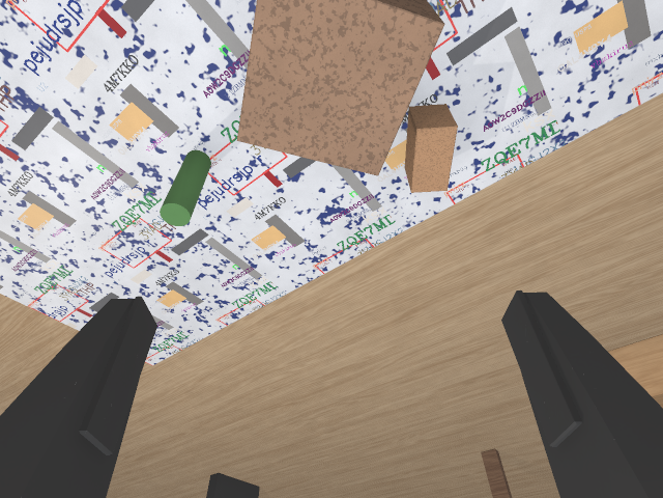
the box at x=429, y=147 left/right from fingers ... 8.5 cm to the right
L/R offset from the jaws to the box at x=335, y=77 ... 0.6 cm to the right
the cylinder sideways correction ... 11.8 cm to the left
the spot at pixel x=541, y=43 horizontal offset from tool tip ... 17.0 cm to the right
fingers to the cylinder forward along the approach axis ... 19.8 cm
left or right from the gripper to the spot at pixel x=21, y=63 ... left
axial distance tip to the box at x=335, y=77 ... 19.3 cm
